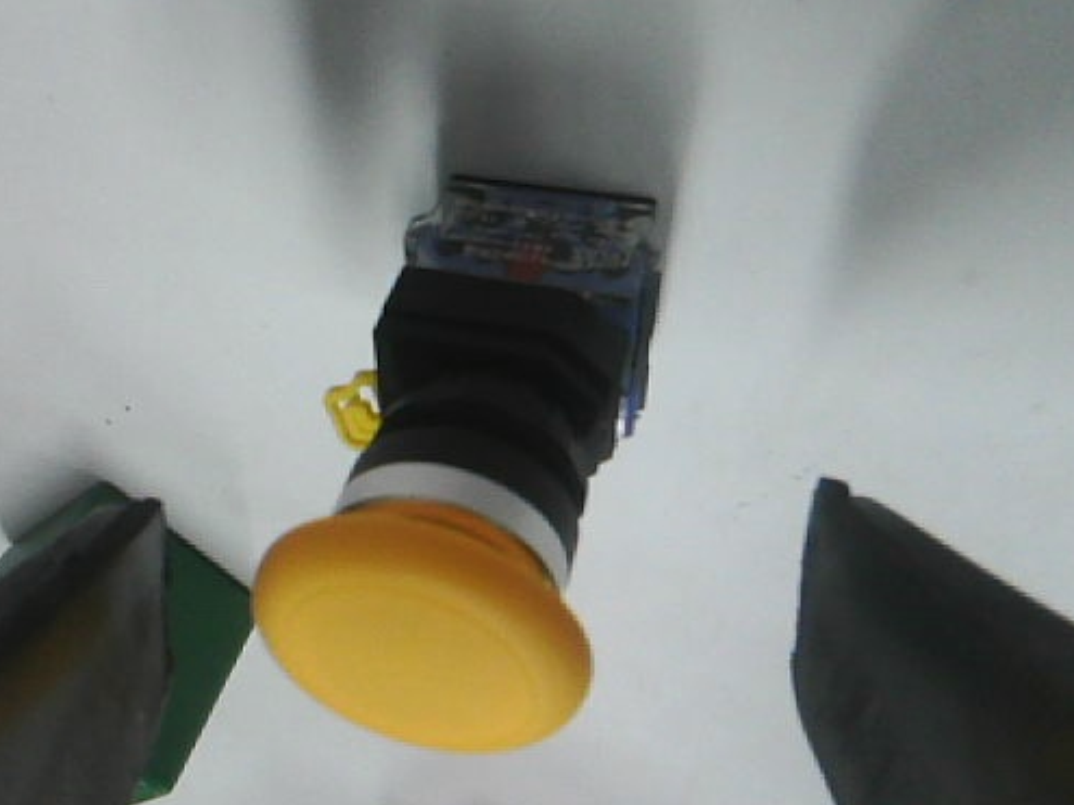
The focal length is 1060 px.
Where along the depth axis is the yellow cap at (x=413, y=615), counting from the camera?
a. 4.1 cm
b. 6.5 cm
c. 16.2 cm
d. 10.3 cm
d

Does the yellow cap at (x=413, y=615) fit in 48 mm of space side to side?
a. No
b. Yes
b

